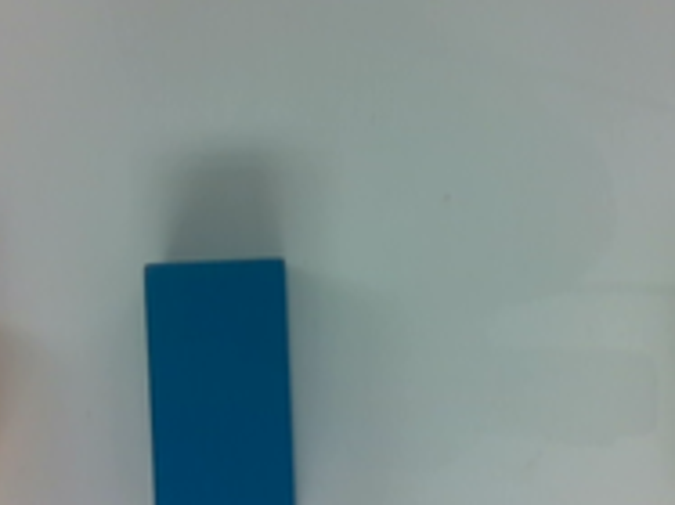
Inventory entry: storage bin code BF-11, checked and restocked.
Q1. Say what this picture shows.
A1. The picture shows a blue rectangular block on a pale grey surface, partly cut off by the bottom edge.

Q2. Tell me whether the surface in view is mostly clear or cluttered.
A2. The surface is mostly clear.

Q3. How far does point (30, 423) lie from the point of view of this shot?
A3. 9.9 in

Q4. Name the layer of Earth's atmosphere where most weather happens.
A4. Most weather happens in the troposphere.

Q5. Point (240, 402) from point (30, 423), distance?
A5. 2.3 in

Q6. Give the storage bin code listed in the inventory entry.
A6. The storage bin code is BF-11.

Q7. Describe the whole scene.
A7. A blue rectangular block extends up from the bottom edge of the photo, left of centre, against a plain pale grey surface. A soft shadow falls above its top end, and there is a faint pinkish blur at the left edge. The rest of the surface is empty apart from faint marks and shading.

